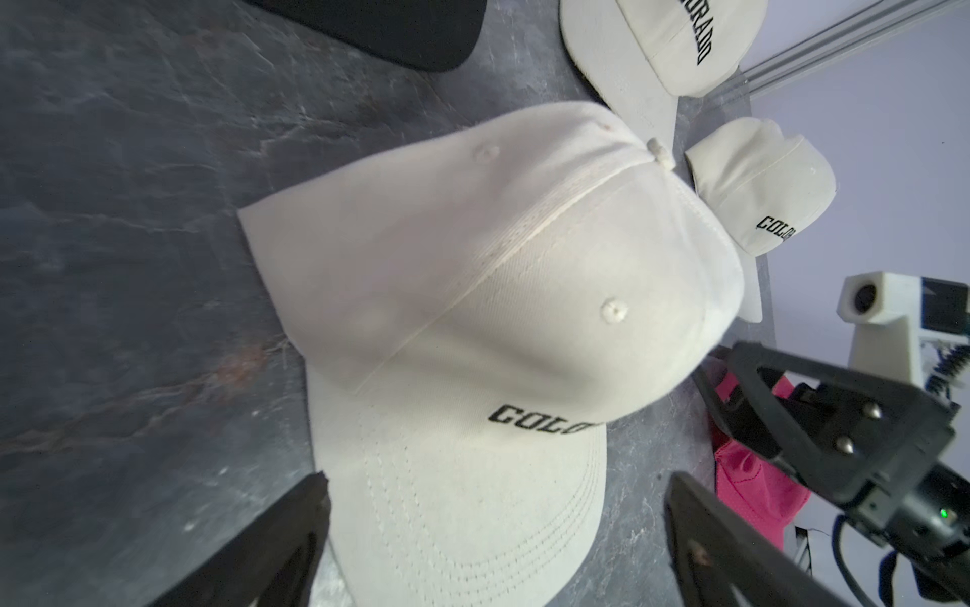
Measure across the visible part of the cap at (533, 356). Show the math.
Real size ≈ 16.7 cm
Opposite edges: (310, 419), (740, 298)
Apparent size = √((740 − 310)² + (419 − 298)²) = 447 px
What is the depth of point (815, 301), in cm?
51.7
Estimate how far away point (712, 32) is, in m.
0.28
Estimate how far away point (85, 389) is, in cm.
9.5
